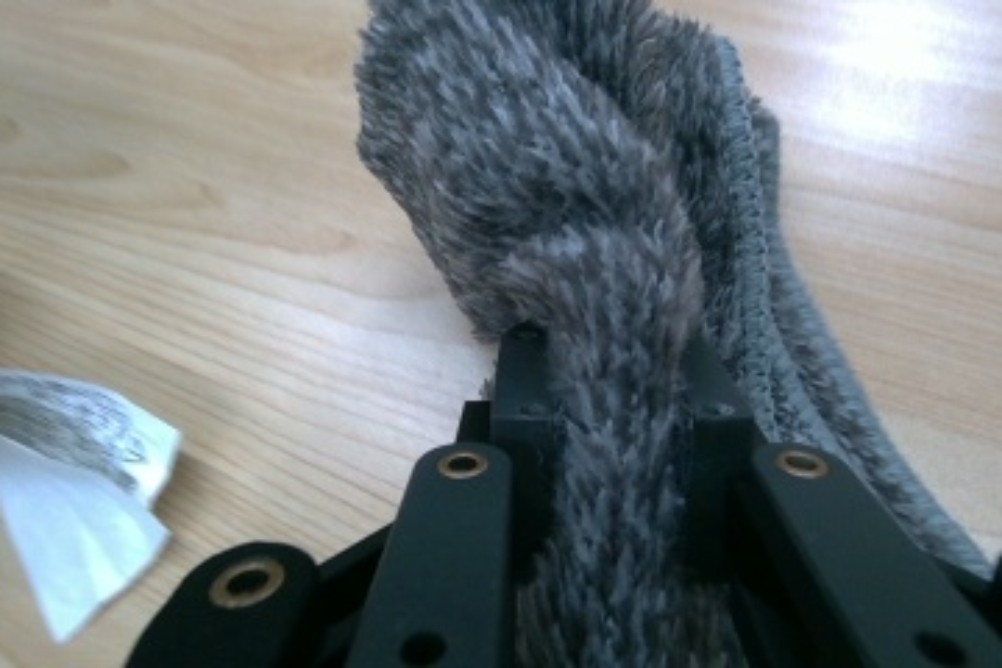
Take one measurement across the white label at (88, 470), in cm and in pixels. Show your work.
Actual size ≈ 4.2 cm
Edges: (1, 511), (175, 430)
Size in the image = √((175 − 1)² + (511 − 430)²) = 192 px
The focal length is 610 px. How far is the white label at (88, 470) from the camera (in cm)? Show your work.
Distance from the camera = focal length × actual size ÷ size in the image = 610 × 4.2 ÷ 192 = 13.3 cm
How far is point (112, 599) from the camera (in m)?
0.125
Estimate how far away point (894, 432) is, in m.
0.120
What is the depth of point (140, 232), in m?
0.171
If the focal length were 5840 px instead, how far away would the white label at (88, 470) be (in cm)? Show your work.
Distance from the camera = focal length × actual size ÷ size in the image = 5840 × 4.2 ÷ 192 = 127.8 cm
